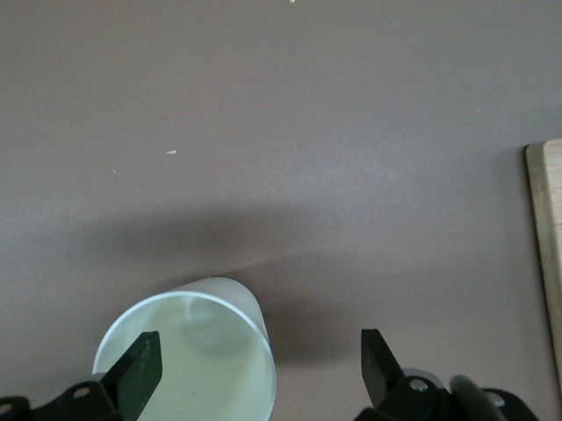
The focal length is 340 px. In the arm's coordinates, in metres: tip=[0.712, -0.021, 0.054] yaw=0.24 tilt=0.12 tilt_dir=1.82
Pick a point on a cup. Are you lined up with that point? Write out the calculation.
Cup: at (217, 359)
Going straight down, the gripper lands at: (263, 315)
Offset right in the image ~ -0.031 m
Offset up in the image ~ -0.034 m
Image right, in the arm's axes = (cos(yaw), sin(yaw)) = (cos(0.24), sin(0.24)) = (0.971, 0.238)
Image up, in the arm's axes = (-sin(yaw), cos(yaw)) = (-0.238, 0.971)
Move = offset right * image right + offset up * image up = -0.031 * (0.971, 0.238) + (-0.034) * (-0.238, 0.971) = (-0.022, -0.040) m
Goal = tip + move = (0.712, -0.021) + (-0.022, -0.040) = (0.690, -0.061) m
Distance to move = sqrt((-0.022)**2 + (-0.040)**2) = 0.046 m
Lined up (within 0.02 m)? 0.046 >= 0.02, so no
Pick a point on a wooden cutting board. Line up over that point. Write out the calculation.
Wooden cutting board: at (543, 155)
Going straight down, the gripper lands at: (263, 315)
Offset right in the image ~ 0.171 m
Offset up in the image ~ 0.093 m
Image right, in the arm's axes = (cos(yaw), sin(yaw)) = (cos(0.24), sin(0.24)) = (0.971, 0.238)
Image up, in the arm's axes = (-sin(yaw), cos(yaw)) = (-0.238, 0.971)
Move = offset right * image right + offset up * image up = 0.171 * (0.971, 0.238) + 0.093 * (-0.238, 0.971) = (0.144, 0.131) m
Goal = tip + move = (0.712, -0.021) + (0.144, 0.131) = (0.856, 0.110) m
Distance to move = sqrt(0.144**2 + 0.131**2) = 0.195 m
Already lined up (within 0.02 m)? 0.195 >= 0.02, so no
